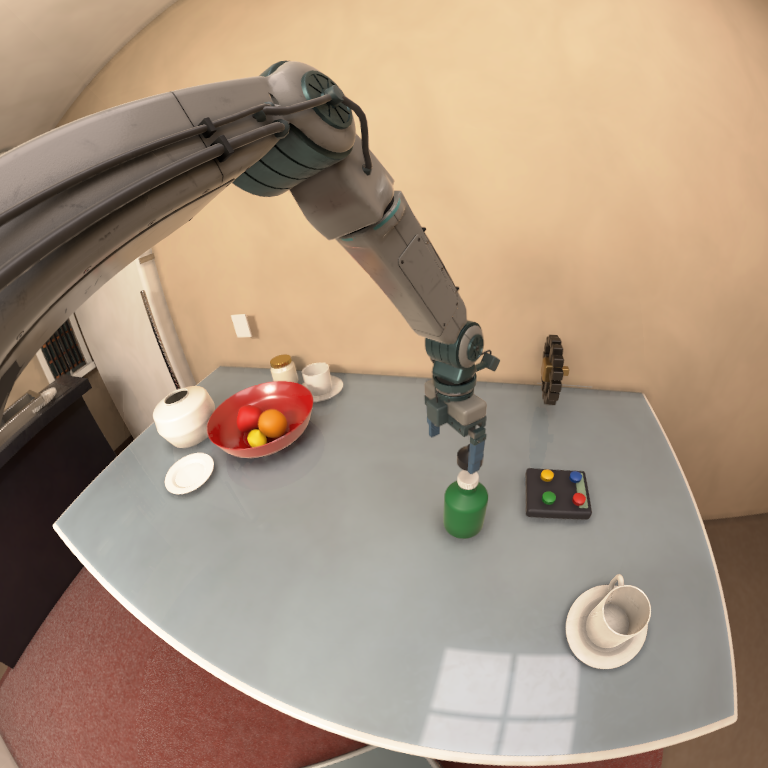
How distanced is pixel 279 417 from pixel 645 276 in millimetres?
1235

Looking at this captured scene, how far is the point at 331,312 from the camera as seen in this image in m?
1.19

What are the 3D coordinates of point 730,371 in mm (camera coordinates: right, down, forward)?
(1334, -48, 778)

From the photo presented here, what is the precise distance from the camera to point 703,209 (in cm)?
57.9

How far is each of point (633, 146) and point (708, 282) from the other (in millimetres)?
505

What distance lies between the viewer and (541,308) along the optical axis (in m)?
0.95

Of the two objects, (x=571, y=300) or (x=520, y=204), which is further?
(x=571, y=300)

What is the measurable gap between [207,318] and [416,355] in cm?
98.8

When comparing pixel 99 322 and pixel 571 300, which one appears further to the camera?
pixel 99 322

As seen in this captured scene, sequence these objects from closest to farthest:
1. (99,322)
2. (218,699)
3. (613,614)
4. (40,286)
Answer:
(40,286) < (613,614) < (218,699) < (99,322)

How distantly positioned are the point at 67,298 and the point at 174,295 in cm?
163.6

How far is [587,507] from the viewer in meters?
0.62

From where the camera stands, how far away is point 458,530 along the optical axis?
24.78 inches

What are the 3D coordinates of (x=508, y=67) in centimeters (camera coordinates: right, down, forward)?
(34.8, -88.6, 58.0)

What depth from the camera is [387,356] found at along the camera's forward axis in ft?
4.00

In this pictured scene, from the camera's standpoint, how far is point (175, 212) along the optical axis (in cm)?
11.6

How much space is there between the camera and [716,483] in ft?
3.34

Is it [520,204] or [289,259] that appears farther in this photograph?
[289,259]

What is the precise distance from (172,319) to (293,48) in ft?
4.51

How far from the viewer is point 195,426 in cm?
96.2

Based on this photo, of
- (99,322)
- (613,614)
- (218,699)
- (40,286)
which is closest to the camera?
(40,286)

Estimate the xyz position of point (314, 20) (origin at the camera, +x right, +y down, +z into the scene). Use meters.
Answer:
(-0.226, -1.182, 0.592)

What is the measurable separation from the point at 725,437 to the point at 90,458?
11.048 ft
